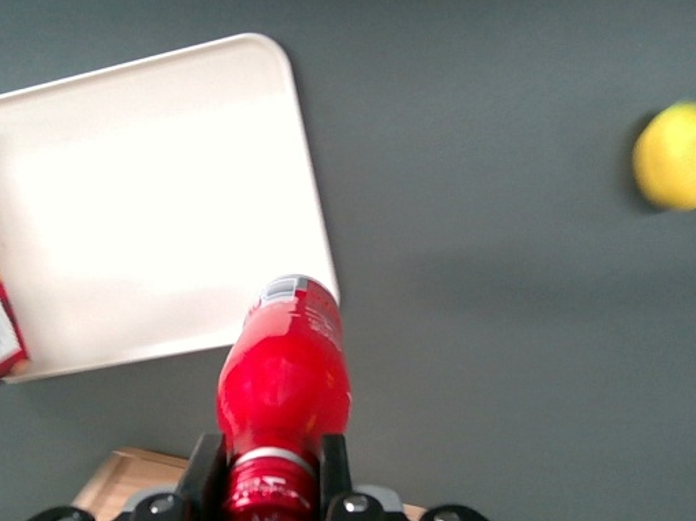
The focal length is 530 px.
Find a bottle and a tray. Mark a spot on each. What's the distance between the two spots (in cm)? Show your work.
Bottle: pixel (284, 384), depth ≈ 16.4 cm
Tray: pixel (144, 191), depth ≈ 47.9 cm
Offset across the image ≈ 17.7 cm
Depth offset = 47.9 - 16.4 = 31.5 cm
Distance = √(offset across the image² + depth offset²) = √(17.7² + 31.5²) = 36.1 cm
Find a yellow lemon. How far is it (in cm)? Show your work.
Location: (684, 147)
Opposite edges: (682, 103), (682, 209)
Size in pixels = 209 - 103 = 106 px
Real size ≈ 8.2 cm
Depth = focal length × real size / size in pixels = 530 × 8.2 / 106 = 41.0 cm
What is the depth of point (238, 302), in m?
0.499
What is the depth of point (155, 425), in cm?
54.5
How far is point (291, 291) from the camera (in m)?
0.230
